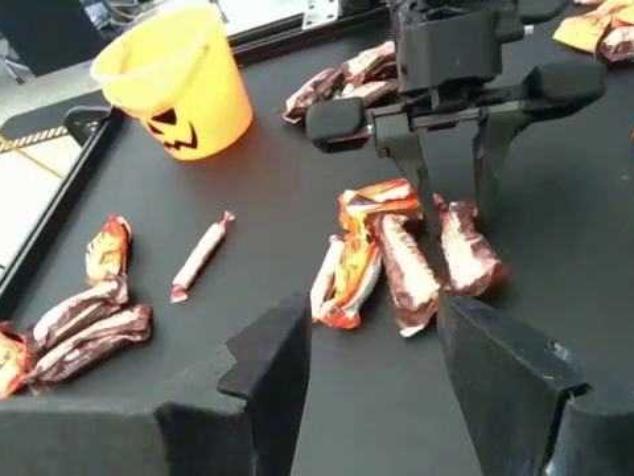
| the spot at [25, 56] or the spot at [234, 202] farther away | The spot at [25, 56] |
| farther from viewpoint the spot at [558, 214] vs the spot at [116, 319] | The spot at [116, 319] |
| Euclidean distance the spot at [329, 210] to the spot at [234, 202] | 0.104 m |
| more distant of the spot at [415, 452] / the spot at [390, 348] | The spot at [390, 348] |
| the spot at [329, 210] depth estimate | 0.368 m |
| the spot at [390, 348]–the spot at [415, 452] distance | 0.063 m |
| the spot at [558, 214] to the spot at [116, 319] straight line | 0.339 m |
